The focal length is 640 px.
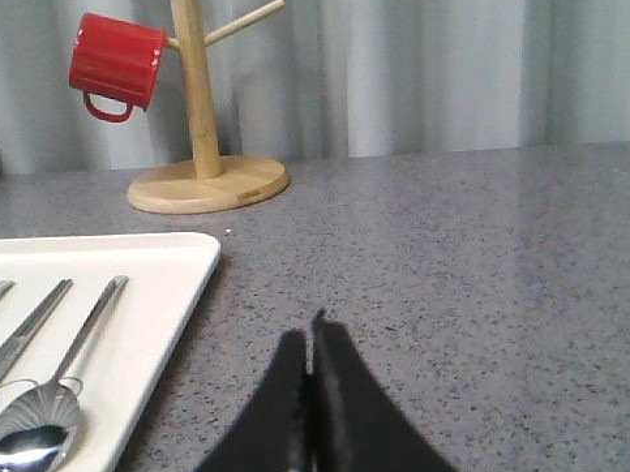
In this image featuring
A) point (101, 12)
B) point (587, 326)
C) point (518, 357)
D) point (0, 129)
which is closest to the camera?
point (518, 357)

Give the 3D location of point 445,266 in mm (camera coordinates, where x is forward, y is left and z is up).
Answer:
(412, -83, -19)

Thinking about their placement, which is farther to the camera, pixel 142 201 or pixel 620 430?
pixel 142 201

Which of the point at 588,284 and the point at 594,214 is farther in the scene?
the point at 594,214

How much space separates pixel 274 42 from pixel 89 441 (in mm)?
457

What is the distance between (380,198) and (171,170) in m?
0.217

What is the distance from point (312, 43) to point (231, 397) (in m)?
0.435

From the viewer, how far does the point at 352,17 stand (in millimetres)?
608

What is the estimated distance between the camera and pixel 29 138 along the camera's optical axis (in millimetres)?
693

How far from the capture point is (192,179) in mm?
592

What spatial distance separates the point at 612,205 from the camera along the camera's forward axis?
49.2cm

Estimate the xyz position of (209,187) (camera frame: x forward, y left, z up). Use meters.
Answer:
(0.563, 0.093, 0.043)

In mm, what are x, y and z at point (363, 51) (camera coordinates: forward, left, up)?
(620, -47, 180)

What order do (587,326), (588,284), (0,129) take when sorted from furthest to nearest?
1. (0,129)
2. (588,284)
3. (587,326)

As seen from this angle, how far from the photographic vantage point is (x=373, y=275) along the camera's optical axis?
0.408m

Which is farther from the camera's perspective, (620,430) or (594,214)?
(594,214)

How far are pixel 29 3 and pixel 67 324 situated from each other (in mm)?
431

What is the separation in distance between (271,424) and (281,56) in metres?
0.595

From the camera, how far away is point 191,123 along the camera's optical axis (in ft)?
1.878

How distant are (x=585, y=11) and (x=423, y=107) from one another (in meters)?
0.176

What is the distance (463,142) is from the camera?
672mm

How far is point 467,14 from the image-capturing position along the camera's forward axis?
0.620 meters

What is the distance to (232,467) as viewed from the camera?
7.3cm
